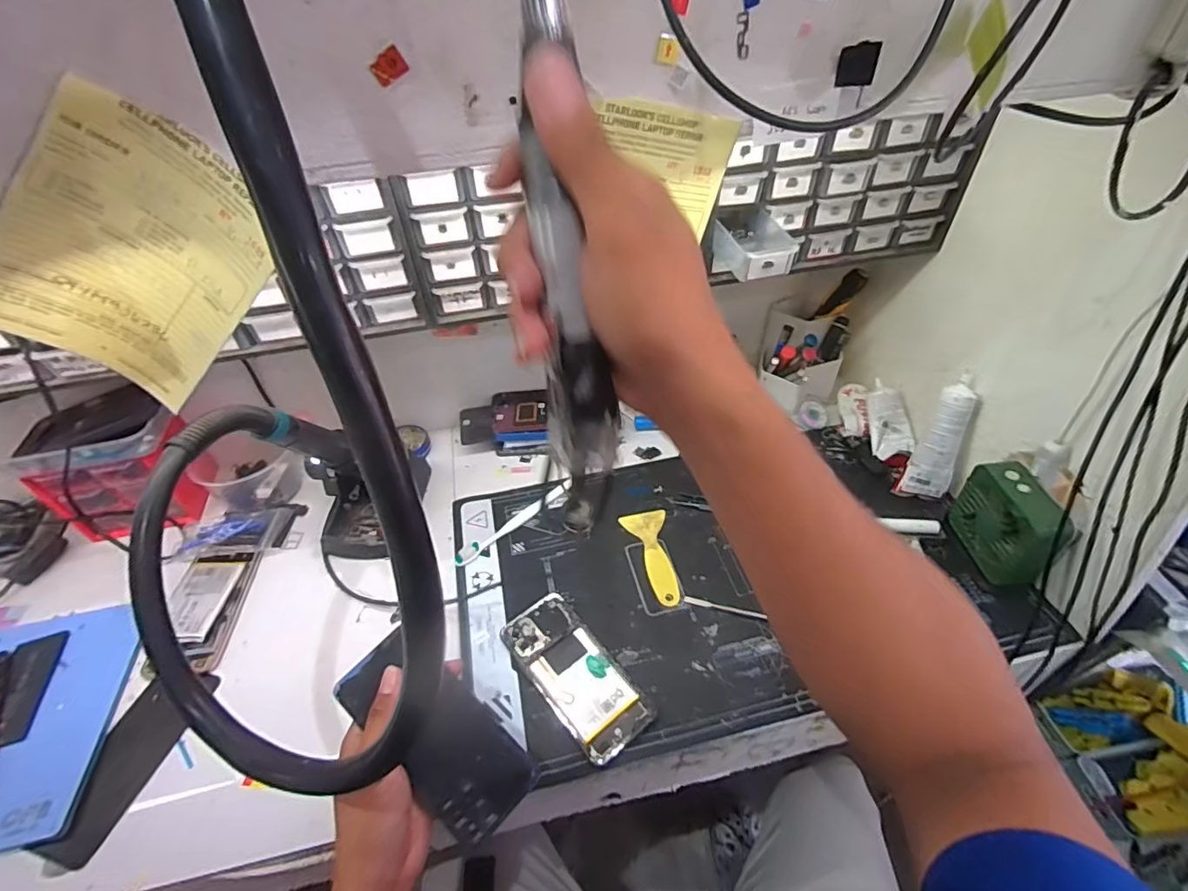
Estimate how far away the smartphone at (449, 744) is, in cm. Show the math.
Edge pixels: (365, 656), (507, 816)
Physical size parallel to the image plane ≈ 16.4 cm
Apparent size = √((507 − 365)² + (816 − 656)²) = 214 px
Focal length ≈ 530 px
Depth = focal length × physical size ÷ apparent size = 530 × 16.4 ÷ 214 = 40.6 cm
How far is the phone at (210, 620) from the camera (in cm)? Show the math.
Edge pixels: (246, 552), (197, 672)
Physical size parallel to the image plane ≈ 13.9 cm
Apparent size = √((246 − 197)² + (672 − 552)²) = 130 px
Depth = focal length × physical size ÷ apparent size = 530 × 13.9 ÷ 130 = 56.7 cm
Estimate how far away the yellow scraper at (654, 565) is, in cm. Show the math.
Edge pixels: (646, 511), (665, 608)
Physical size parallel to the image plane ≈ 11.3 cm
Apparent size = √((665 − 646)² + (608 − 511)²) = 99 px
Depth = focal length × physical size ÷ apparent size = 530 × 11.3 ÷ 99 = 60.5 cm
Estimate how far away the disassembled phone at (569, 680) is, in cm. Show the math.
Edge pixels: (526, 609), (629, 744)
Physical size parallel to the image plane ≈ 16.5 cm
Apparent size = √((629 − 526)² + (744 − 609)²) = 170 px
Depth = focal length × physical size ÷ apparent size = 530 × 16.5 ÷ 170 = 51.4 cm
